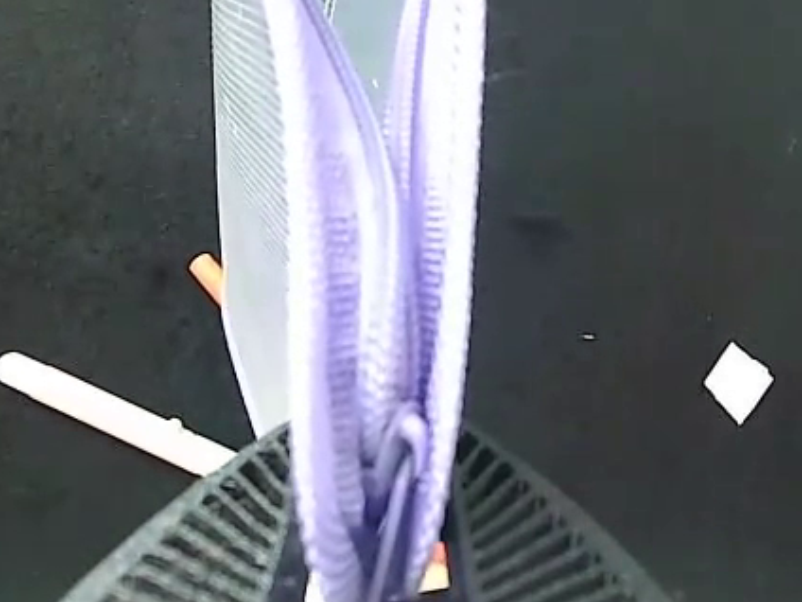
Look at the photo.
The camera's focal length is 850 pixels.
the small white scrap at x=738, y=383 est. width (inches): 0.8
